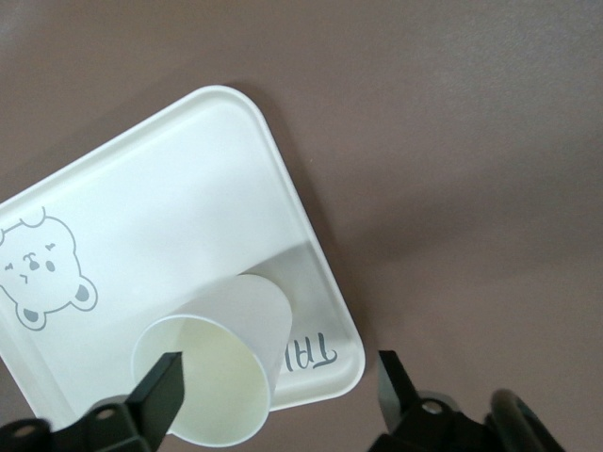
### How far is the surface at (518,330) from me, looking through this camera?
8.8 inches

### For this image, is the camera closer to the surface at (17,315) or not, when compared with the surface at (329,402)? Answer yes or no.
No

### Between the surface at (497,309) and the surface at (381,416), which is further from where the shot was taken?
The surface at (381,416)

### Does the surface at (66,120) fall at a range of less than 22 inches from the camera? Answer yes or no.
Yes

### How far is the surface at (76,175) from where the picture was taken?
10.2 inches

